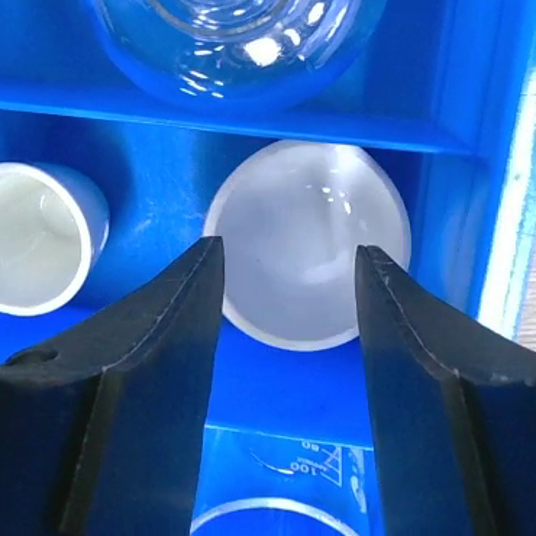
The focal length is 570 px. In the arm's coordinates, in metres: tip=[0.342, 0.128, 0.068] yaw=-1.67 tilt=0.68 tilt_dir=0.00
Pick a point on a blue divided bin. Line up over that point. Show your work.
Blue divided bin: at (526, 119)
Spot straight below the gripper: (296, 226)
Error right in the image: about 0.048 m
Error up in the image: about 0.039 m
Image right, in the arm's axes = (cos(yaw), sin(yaw)) = (cos(-1.67), sin(-1.67)) = (-0.099, -0.995)
Image up, in the arm's axes = (-sin(yaw), cos(yaw)) = (0.995, -0.099)
Move = error right * image right + error up * image up = 0.048 * (-0.099, -0.995) + 0.039 * (0.995, -0.099) = (0.034, -0.052) m
Goal = tip + move = (0.342, 0.128) + (0.034, -0.052) = (0.376, 0.076) m
Length of the move = sqrt(0.034^2 + (-0.052)^2) = 0.062 m
Lined up already (within 0.02 m)? 0.062 >= 0.02, so no
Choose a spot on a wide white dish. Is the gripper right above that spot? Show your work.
Wide white dish: at (309, 235)
Spot straight below the gripper: (296, 226)
Error right in the image: about 0.003 m
Error up in the image: about -0.004 m
Image right, in the arm's axes = (cos(yaw), sin(yaw)) = (cos(-1.67), sin(-1.67)) = (-0.099, -0.995)
Image up, in the arm's axes = (-sin(yaw), cos(yaw)) = (0.995, -0.099)
Move = error right * image right + error up * image up = 0.003 * (-0.099, -0.995) + (-0.004) * (0.995, -0.099) = (-0.004, -0.003) m
Goal = tip + move = (0.342, 0.128) + (-0.004, -0.003) = (0.338, 0.125) m
Length of the move = sqrt((-0.004)^2 + (-0.003)^2) = 0.005 m
Lined up (within 0.02 m)? 0.005 < 0.02, so yes
